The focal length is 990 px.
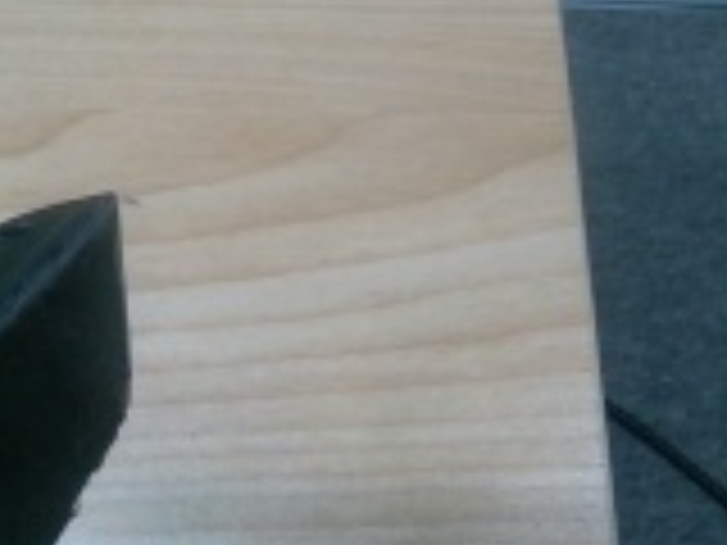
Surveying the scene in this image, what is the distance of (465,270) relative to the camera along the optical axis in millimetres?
162

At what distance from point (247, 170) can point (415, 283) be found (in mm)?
40

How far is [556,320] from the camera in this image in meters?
0.155

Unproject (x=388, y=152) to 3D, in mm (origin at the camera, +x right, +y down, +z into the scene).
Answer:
(5, -22, 182)

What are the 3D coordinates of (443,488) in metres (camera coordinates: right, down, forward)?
(0.011, 0.029, 0.137)

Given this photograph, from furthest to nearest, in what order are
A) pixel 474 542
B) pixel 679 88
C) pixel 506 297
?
pixel 679 88 → pixel 506 297 → pixel 474 542

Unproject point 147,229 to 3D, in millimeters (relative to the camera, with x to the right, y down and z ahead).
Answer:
(-37, -8, 171)

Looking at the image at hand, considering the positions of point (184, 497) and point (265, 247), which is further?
point (265, 247)

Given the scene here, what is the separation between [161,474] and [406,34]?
0.357 ft

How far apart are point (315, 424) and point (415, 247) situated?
0.122ft

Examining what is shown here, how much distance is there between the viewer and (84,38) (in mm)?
209

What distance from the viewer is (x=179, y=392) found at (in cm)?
14.9

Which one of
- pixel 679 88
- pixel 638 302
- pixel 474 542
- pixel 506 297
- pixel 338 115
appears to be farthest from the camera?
pixel 679 88

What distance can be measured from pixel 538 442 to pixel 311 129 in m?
0.077

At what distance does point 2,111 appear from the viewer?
0.194m

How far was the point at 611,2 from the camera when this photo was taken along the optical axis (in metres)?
1.169

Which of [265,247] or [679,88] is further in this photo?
[679,88]

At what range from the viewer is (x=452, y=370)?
0.492ft

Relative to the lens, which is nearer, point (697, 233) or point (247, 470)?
point (247, 470)

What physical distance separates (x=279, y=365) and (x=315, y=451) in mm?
16

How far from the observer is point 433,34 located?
0.206m

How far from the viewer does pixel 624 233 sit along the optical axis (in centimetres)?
92.2

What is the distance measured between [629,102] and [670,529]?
492 millimetres
